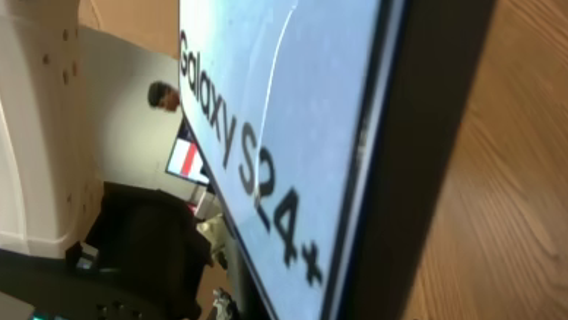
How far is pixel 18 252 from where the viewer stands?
0.953 ft

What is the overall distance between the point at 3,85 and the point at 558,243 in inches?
18.24

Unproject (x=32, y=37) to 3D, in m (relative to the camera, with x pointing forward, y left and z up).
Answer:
(0.216, 0.118, 0.057)

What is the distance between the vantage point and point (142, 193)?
353 millimetres

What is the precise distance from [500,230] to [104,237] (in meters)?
0.418

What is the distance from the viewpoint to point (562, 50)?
54.3 cm

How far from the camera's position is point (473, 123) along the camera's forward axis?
25.90 inches

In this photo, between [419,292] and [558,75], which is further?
[419,292]

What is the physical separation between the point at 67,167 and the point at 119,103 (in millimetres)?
4668

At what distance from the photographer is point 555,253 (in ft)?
1.461

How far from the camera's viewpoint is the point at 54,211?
0.275 meters

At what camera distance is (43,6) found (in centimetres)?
21.5

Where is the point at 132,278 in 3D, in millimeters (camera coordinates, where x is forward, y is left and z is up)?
(300, 97, -75)

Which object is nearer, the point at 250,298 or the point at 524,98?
the point at 250,298

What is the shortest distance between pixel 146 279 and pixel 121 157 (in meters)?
4.760

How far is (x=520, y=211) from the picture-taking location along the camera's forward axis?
509mm

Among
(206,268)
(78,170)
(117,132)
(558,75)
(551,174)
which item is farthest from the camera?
(117,132)

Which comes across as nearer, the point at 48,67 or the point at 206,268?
the point at 48,67

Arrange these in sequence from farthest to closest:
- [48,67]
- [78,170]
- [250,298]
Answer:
[78,170], [48,67], [250,298]

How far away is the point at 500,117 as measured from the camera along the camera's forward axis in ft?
1.998

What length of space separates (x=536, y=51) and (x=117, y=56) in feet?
14.649

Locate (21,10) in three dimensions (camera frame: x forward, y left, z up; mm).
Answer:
(205, 117, 66)

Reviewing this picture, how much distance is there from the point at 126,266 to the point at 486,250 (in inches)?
15.84
